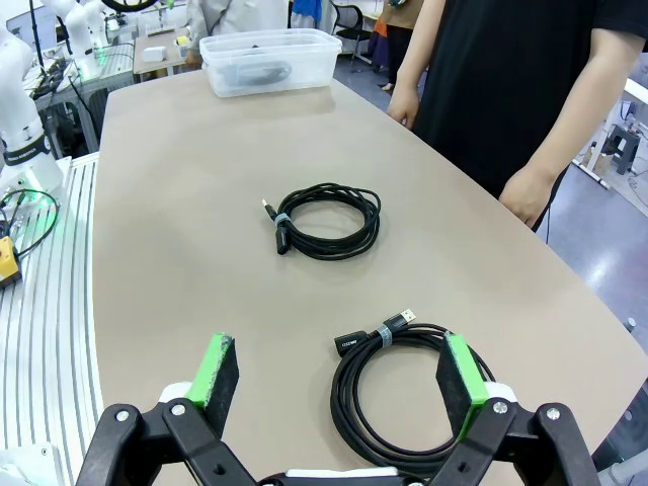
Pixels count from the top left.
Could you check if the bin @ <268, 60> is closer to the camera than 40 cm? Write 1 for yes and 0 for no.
0

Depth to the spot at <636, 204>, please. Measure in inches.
88 in

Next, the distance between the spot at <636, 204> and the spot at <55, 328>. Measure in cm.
354 cm

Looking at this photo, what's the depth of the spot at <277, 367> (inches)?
13 in

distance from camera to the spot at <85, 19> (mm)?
1233 mm

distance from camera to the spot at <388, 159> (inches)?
24 in

